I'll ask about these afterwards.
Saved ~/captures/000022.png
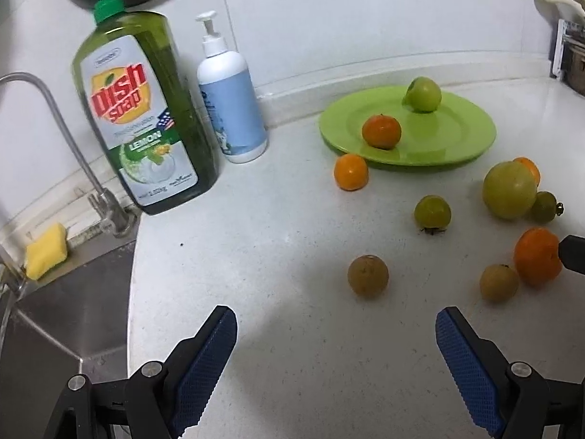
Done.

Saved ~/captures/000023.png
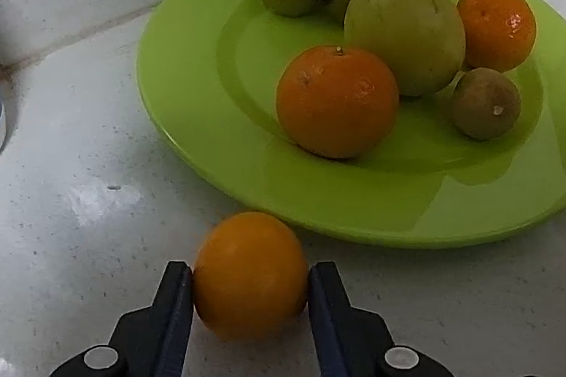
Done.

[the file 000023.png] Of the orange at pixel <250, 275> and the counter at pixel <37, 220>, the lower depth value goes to the orange.
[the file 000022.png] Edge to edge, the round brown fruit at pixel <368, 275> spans 2.7 centimetres.
